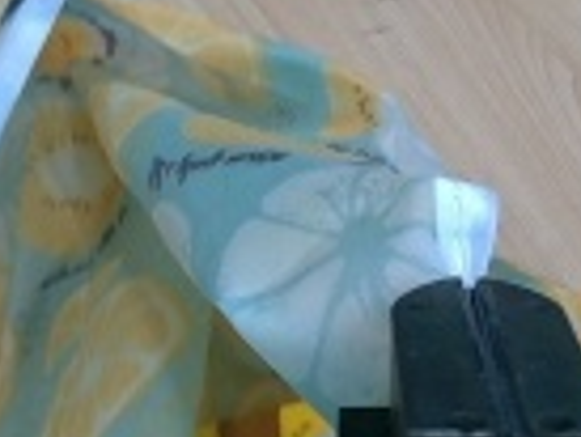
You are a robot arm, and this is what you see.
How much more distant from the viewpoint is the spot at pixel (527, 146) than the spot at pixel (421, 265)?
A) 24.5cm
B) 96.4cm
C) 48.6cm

A)

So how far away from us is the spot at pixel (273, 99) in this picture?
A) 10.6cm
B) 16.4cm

B)

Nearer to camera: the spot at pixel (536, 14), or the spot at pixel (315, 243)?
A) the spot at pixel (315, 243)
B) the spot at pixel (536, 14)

A)

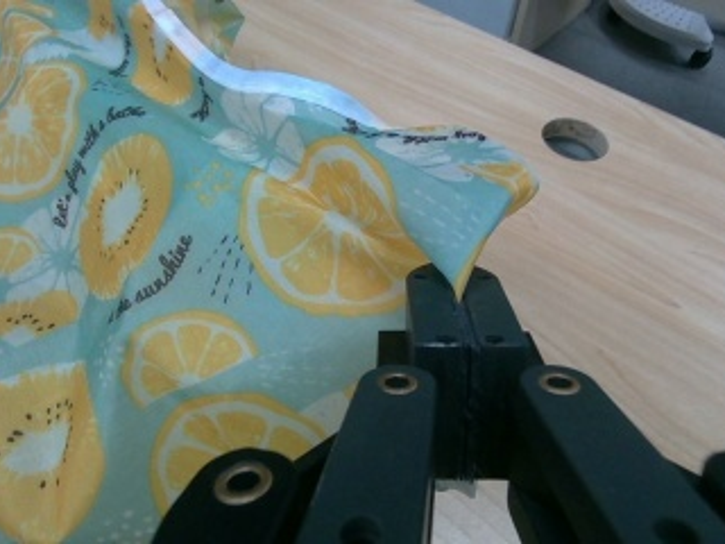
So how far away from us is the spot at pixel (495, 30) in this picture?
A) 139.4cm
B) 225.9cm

A)

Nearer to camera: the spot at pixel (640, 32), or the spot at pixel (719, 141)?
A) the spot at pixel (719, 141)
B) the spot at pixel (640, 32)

A)

